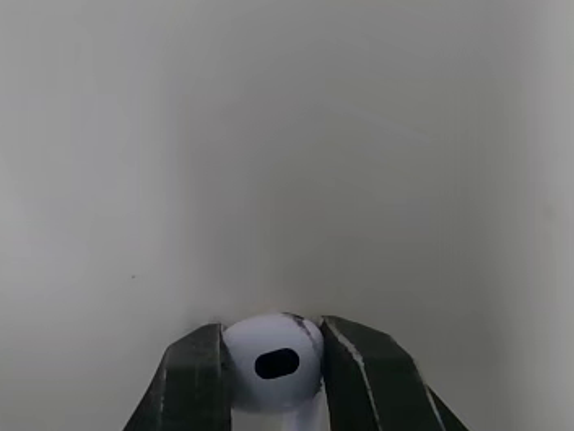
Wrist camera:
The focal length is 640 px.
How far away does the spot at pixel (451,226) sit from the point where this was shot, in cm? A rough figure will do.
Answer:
10 centimeters
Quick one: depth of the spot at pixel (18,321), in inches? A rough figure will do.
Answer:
4 inches
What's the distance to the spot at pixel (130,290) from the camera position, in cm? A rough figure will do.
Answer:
10 centimeters
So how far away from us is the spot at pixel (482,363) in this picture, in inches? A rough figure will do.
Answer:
4 inches
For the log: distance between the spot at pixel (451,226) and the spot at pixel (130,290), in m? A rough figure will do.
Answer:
0.05 meters
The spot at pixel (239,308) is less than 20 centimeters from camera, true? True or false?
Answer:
true
